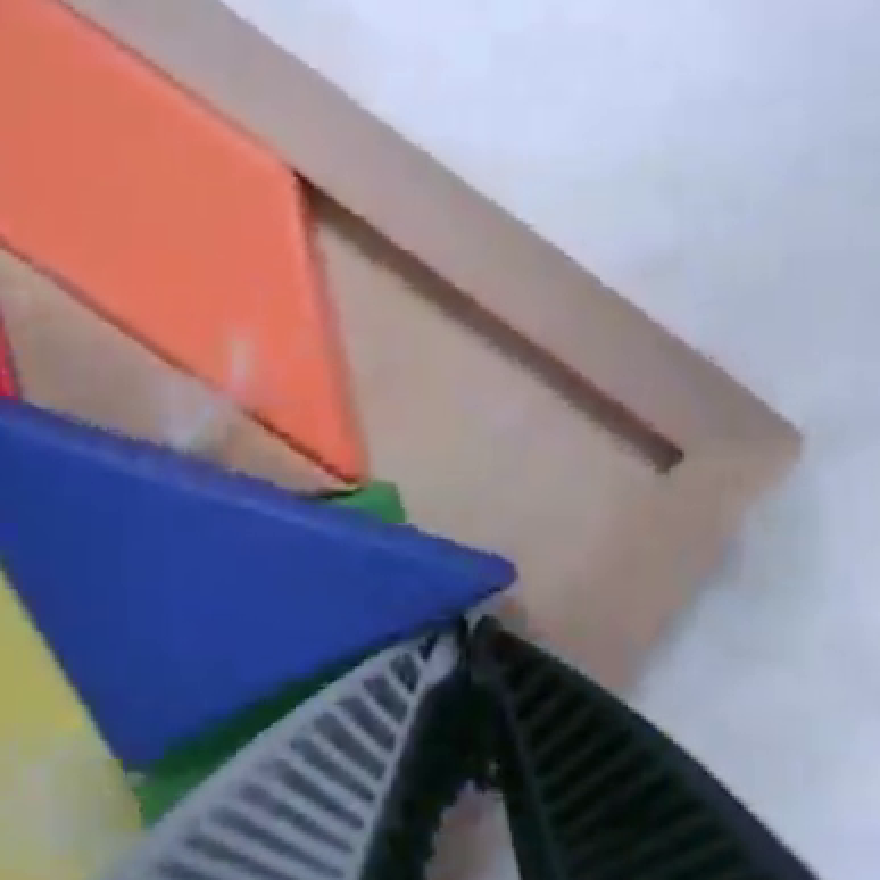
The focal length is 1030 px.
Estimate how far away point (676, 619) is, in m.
0.12
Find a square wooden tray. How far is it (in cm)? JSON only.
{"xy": [551, 355], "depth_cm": 10.8}
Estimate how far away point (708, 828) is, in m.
0.10
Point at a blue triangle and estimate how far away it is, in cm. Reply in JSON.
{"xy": [185, 583], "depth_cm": 10.9}
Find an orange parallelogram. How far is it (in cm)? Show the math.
Location: (142, 219)
Edge pixels: (72, 290), (201, 105)
Size in pixels = sqrt((201 - 72)^2 + (290 - 105)^2) = 226 px
True size: about 2.3 cm
Distance from the camera = focal length * true size / size in pixels = 1030 * 2.3 / 226 = 10.5 cm
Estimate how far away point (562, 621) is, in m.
0.12
